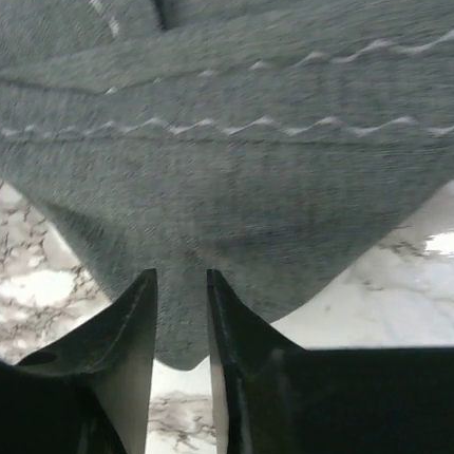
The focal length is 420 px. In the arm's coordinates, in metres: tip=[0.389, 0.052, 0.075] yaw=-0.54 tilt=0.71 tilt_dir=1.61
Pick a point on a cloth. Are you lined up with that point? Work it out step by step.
Cloth: at (245, 123)
Going straight down, the gripper lands at: (224, 243)
Gap right in the image ≈ 0.010 m
Gap up in the image ≈ 0.053 m
Image right, in the arm's axes = (cos(yaw), sin(yaw)) = (cos(-0.54), sin(-0.54)) = (0.858, -0.514)
Image up, in the arm's axes = (-sin(yaw), cos(yaw)) = (0.514, 0.858)
Move = gap right × image right + gap up × image up = 0.010 × (0.858, -0.514) + 0.053 × (0.514, 0.858) = (0.036, 0.040) m
Target = tip + move = (0.389, 0.052) + (0.036, 0.040) = (0.425, 0.092) m
Length of the move = √(0.036² + 0.040²) = 0.054 m
Lined up (within 0.02 m)? 0.054 ≥ 0.02, so no
